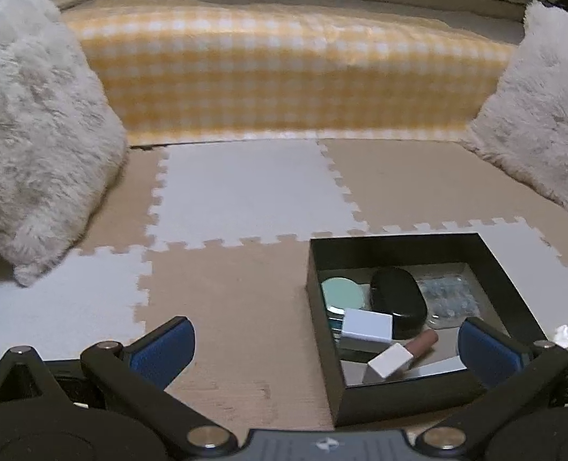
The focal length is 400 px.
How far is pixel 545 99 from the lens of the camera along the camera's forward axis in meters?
0.59

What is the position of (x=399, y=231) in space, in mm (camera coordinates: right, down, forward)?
(158, 1, 533)

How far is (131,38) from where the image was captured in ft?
1.85

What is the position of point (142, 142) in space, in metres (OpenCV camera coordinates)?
(-0.268, -0.164, 0.708)

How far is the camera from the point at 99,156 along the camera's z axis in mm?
510

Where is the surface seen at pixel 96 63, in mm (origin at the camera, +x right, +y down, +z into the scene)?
(-322, -276, 577)

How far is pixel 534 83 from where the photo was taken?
1.993 ft

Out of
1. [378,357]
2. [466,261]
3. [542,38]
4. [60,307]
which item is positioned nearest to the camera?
[378,357]

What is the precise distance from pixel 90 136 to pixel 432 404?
524 millimetres

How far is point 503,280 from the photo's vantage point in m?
0.37

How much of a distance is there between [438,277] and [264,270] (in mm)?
203

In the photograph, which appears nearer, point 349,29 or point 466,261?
point 466,261

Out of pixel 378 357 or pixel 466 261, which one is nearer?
pixel 378 357

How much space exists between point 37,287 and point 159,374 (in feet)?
1.31

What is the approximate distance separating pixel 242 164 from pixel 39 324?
16.27 inches

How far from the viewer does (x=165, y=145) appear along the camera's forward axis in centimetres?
71.5

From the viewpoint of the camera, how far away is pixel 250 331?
1.288ft

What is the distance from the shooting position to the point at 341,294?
1.350 ft

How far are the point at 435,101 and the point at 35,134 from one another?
0.70 m

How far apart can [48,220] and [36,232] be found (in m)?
0.02

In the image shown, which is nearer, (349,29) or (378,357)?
(378,357)

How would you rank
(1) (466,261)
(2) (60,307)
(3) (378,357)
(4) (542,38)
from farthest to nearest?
(4) (542,38) → (1) (466,261) → (2) (60,307) → (3) (378,357)

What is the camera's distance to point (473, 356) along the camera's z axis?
0.12m
